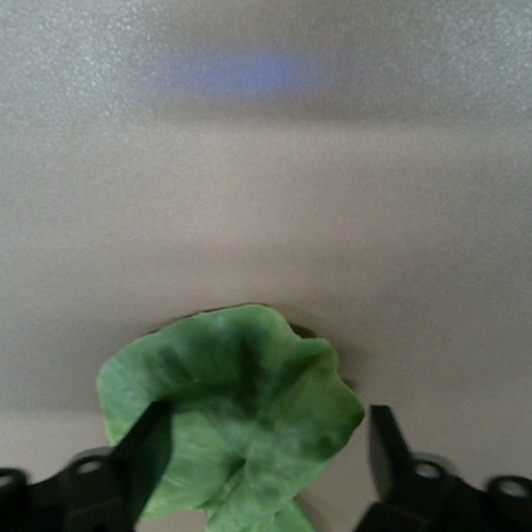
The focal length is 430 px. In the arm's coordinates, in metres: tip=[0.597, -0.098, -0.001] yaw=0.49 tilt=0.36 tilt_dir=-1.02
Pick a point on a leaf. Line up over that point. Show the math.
Leaf: at (265, 412)
Where the gripper would land: (270, 433)
Error right in the image ≈ 0.000 m
Error up in the image ≈ 0.021 m
Image right, in the arm's axes = (cos(yaw), sin(yaw)) = (cos(0.49), sin(0.49)) = (0.882, 0.471)
Image up, in the arm's axes = (-sin(yaw), cos(yaw)) = (-0.471, 0.882)
Move = error right · image right + error up · image up = 0.000 · (0.882, 0.471) + 0.021 · (-0.471, 0.882) = (-0.010, 0.019) m
Goal = tip + move = (0.597, -0.098) + (-0.010, 0.019) = (0.587, -0.079) m
Length of the move = √((-0.010)² + 0.019²) = 0.021 m
Already lined up (within 0.02 m)? 0.021 ≥ 0.02, so no
